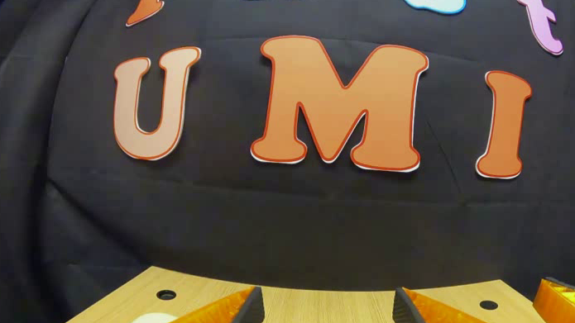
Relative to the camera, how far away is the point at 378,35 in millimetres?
536

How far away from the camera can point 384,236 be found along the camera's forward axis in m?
0.62

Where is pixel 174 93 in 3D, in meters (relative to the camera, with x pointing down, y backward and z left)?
(-0.199, -0.624, 0.295)

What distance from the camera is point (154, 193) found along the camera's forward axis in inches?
26.88

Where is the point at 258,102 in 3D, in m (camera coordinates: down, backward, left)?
(-0.156, -0.597, 0.070)

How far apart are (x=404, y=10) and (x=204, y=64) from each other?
52.0 cm

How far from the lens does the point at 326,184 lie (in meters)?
0.61

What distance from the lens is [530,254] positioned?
1.799ft

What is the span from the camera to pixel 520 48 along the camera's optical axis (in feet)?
1.52

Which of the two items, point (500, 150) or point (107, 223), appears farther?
point (107, 223)

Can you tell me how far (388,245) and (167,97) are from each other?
728 mm

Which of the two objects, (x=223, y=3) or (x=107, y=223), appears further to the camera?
(x=107, y=223)

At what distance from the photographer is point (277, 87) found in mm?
580

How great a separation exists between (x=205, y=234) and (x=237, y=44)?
56.6 centimetres

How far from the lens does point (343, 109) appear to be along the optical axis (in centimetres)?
56.6

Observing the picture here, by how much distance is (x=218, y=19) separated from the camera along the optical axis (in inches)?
23.29

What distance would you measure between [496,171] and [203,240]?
832 millimetres

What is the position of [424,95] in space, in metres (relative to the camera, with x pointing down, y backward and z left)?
(-0.181, -0.537, -0.310)

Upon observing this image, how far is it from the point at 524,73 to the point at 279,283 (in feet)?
3.28

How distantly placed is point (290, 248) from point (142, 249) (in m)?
0.50
